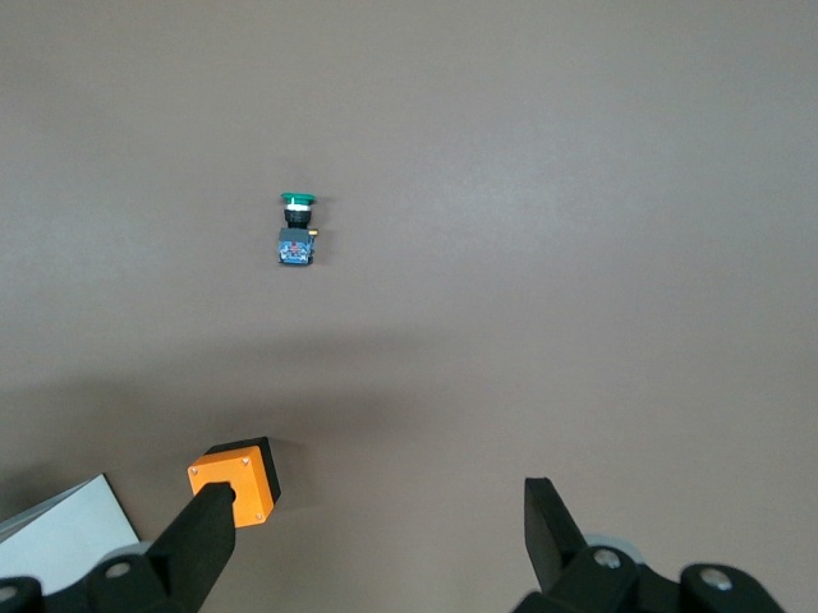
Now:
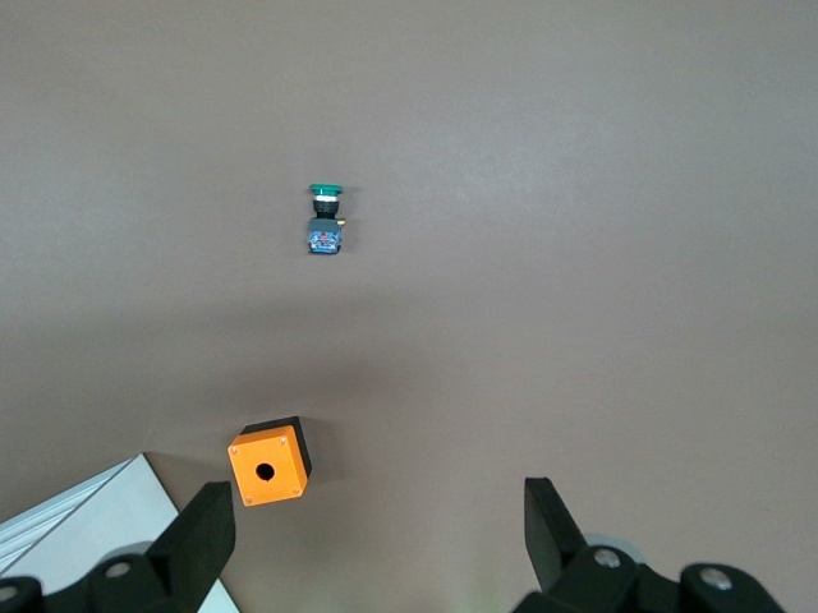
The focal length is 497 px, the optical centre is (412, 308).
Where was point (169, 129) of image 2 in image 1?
[141, 137]
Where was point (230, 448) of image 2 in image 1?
[190, 469]
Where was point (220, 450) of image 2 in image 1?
[182, 471]
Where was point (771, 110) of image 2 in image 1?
[761, 120]
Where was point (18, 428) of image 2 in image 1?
out of view
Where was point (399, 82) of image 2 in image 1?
[375, 90]
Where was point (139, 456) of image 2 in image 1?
[99, 476]
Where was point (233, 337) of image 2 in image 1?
[200, 352]
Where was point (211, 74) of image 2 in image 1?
[184, 82]
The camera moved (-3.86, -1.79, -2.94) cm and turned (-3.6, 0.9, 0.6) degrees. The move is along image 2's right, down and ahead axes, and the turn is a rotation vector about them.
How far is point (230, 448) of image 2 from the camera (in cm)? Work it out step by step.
Match in image 1: (190, 469)
Lens distortion: small
With the camera's turn undone = (190, 469) rotated by (3.6, -0.9, -0.6) degrees = (186, 438)
Disparity in x = 186 - 230 = -44 px
Pixels from centre = 186 - 412 = -226 px
Depth = (focal length * move right - pixels from centre * move ahead) / disparity = (497 * (-3.86) - (-226) * (-2.94)) / (-44) = (-1918.42 - 664.44) / (-44) = -2582.86 / (-44) = 58.7 cm
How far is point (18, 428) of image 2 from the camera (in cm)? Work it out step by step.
Match in image 1: out of view, so can't triangulate
Depth by eye ~ 63.3 cm
